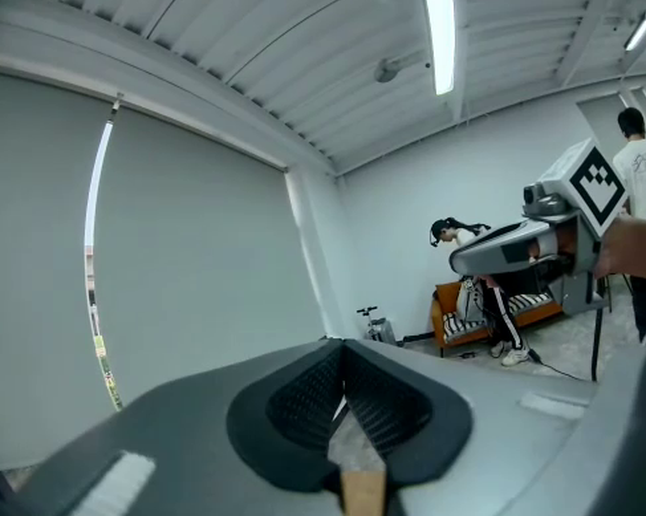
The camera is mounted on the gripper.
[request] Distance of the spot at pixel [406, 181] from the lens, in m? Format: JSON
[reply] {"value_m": 2.59}
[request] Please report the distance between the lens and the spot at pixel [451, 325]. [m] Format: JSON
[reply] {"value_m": 1.84}
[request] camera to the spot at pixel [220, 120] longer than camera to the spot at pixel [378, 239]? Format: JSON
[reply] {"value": false}
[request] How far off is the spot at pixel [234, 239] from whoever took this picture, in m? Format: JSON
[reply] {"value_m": 1.44}
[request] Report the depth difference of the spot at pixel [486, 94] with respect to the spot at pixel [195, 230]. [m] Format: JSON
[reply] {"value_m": 0.47}
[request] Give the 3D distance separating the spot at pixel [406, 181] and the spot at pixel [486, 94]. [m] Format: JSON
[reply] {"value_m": 1.73}
